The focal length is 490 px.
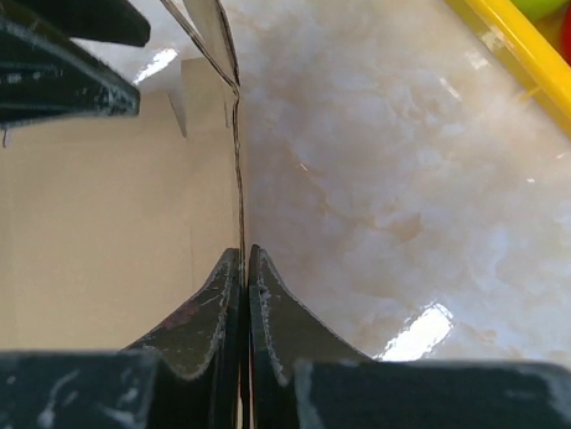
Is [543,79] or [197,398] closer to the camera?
[197,398]

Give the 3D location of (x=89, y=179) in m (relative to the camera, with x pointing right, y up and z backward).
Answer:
(-0.127, 0.023, -0.306)

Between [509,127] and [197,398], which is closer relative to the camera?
[197,398]

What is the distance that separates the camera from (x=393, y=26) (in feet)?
0.99

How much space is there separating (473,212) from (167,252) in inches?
7.35

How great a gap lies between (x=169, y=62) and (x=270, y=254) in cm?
14.5

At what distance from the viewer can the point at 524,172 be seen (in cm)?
29.1

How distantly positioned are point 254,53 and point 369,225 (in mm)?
132

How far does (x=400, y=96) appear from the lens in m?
0.30

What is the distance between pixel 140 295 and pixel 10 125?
0.14 meters

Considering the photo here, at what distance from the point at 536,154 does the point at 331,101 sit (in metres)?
0.12

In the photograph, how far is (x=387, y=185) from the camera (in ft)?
0.99

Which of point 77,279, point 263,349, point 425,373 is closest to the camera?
point 425,373

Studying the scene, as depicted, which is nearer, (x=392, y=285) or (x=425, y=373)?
(x=425, y=373)

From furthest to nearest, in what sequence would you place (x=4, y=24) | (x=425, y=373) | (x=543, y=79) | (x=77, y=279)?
(x=77, y=279), (x=543, y=79), (x=4, y=24), (x=425, y=373)

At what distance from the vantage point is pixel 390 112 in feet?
0.99

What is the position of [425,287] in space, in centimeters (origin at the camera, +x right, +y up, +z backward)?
(8.4, -4.3, -29.9)

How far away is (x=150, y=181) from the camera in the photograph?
297 millimetres

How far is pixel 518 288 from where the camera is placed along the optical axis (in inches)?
11.51

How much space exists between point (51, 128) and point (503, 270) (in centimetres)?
30.0

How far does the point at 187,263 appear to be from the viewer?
29.7cm

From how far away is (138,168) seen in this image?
0.979ft

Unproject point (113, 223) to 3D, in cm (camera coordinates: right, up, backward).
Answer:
(-11.0, -0.6, -30.5)
